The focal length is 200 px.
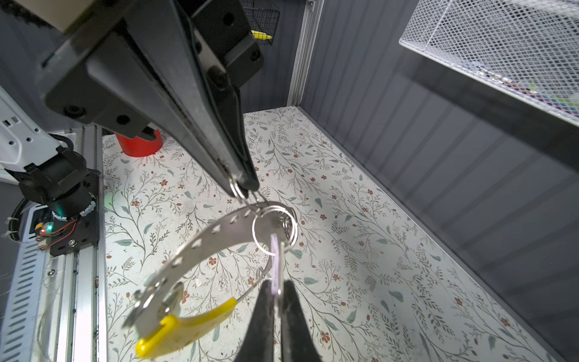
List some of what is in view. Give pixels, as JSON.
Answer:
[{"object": "lilac-headed key", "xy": [275, 266]}, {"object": "keyring", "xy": [213, 234]}]

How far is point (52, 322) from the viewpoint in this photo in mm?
321

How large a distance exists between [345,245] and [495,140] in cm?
37.6

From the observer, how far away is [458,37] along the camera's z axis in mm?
360

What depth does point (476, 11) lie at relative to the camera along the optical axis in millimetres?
337

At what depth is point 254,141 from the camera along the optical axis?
0.707 metres

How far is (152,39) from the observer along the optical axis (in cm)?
8.0

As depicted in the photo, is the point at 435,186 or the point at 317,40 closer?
the point at 435,186

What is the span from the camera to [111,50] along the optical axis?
0.082m

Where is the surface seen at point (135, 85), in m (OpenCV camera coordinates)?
(-0.058, -0.034, 0.082)

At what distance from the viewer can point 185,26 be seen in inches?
3.34

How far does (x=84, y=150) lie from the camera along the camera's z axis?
565 mm

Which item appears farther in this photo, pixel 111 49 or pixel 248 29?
pixel 248 29

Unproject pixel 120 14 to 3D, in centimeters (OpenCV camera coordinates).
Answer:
(-6.3, -6.1, 8.1)

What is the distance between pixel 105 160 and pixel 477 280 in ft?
3.239

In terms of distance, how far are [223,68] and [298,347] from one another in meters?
0.125

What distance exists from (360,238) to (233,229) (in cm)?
49.1

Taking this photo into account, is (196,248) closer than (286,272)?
Yes
